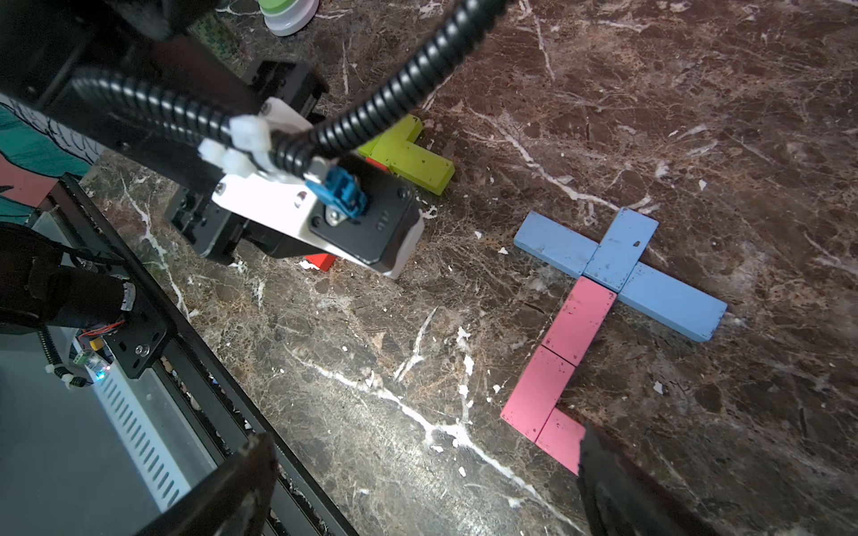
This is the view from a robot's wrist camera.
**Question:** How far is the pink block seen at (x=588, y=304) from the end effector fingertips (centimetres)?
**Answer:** 18.8 cm

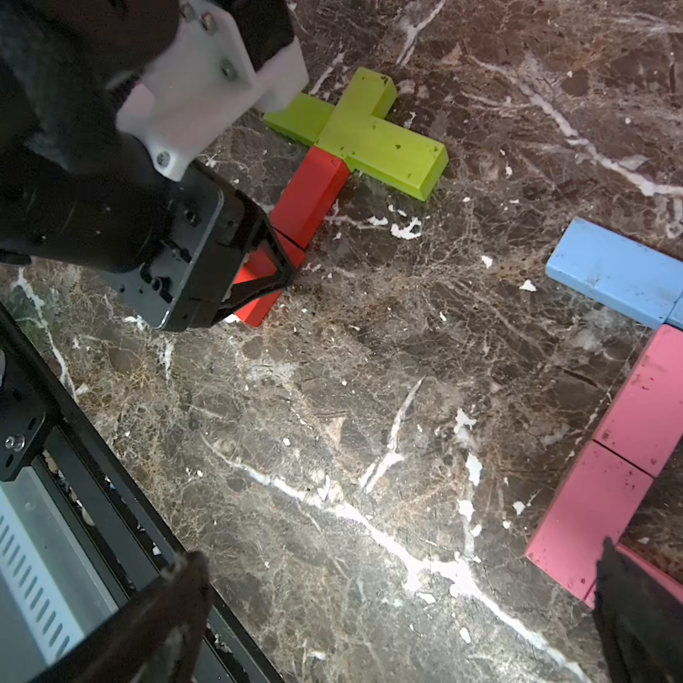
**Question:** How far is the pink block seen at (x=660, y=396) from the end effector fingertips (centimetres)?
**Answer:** 14.6 cm

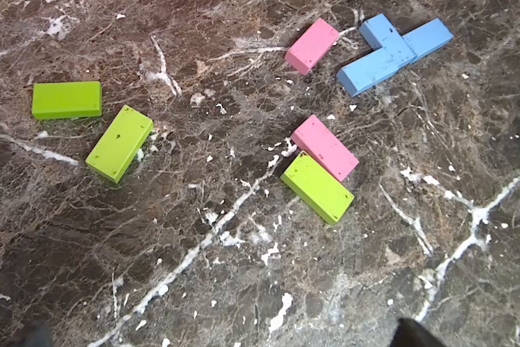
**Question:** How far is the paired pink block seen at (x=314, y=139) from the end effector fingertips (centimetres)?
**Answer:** 25.8 cm

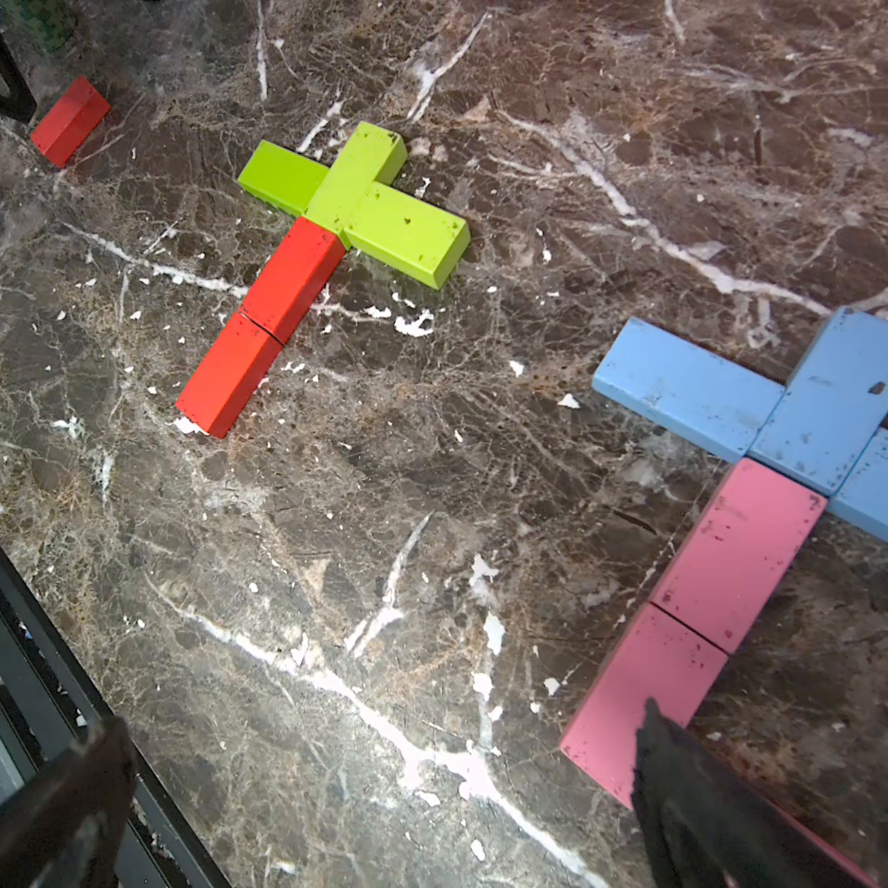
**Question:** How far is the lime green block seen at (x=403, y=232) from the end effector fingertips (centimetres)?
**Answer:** 22.3 cm

